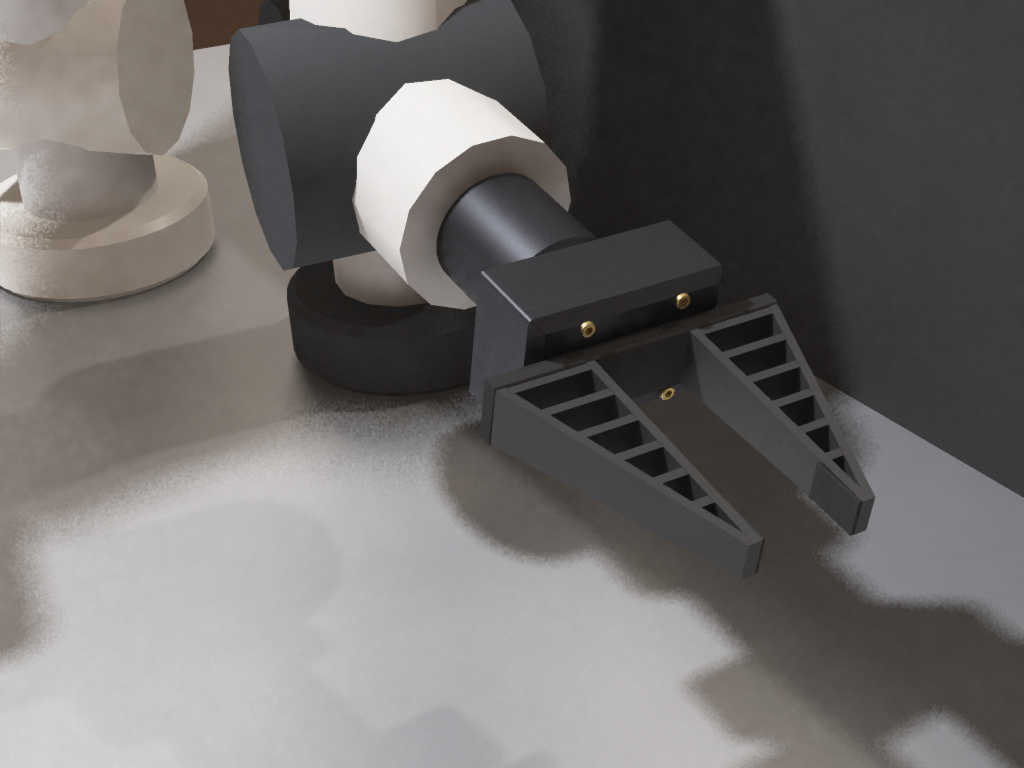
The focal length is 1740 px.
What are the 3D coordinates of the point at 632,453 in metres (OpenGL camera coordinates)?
(0.033, -0.019, -0.475)

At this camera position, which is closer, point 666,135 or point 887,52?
point 887,52

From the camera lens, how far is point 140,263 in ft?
2.86

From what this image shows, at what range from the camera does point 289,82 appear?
22.48 inches

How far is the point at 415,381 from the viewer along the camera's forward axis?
0.77 meters

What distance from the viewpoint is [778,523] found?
677 mm

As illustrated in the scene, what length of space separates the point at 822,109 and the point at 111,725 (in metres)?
0.37

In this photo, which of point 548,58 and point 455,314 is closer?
point 455,314

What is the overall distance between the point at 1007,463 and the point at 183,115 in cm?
45.2

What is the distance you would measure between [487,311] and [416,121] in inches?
3.41

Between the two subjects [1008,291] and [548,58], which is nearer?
[1008,291]

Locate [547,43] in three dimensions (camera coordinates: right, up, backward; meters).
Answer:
(0.018, 0.170, -0.873)

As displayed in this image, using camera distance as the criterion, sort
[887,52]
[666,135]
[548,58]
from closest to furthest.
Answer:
[887,52]
[666,135]
[548,58]

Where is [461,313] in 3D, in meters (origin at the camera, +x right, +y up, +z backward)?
(-0.022, 0.031, -0.768)

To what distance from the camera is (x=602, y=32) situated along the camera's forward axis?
0.83 meters

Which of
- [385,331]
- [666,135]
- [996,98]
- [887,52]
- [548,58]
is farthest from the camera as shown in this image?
[548,58]

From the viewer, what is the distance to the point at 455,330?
30.03 inches

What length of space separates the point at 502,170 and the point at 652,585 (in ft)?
0.57

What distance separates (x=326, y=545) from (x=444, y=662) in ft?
0.29

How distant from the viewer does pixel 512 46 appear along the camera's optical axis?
23.35 inches

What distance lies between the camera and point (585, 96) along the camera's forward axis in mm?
859

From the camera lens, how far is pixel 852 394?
29.68 inches

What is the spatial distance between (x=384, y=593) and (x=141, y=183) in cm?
32.7
